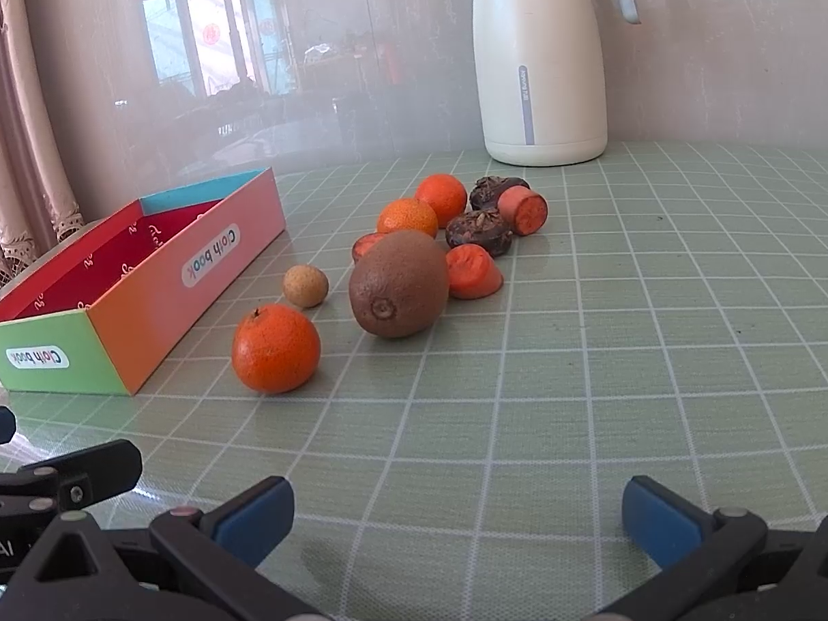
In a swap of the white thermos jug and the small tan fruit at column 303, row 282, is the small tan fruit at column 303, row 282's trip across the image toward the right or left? right
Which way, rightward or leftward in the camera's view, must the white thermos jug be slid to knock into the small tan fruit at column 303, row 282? leftward
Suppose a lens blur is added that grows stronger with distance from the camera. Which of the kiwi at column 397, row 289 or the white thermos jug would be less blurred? the kiwi
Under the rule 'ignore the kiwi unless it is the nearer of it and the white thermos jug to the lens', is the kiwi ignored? no
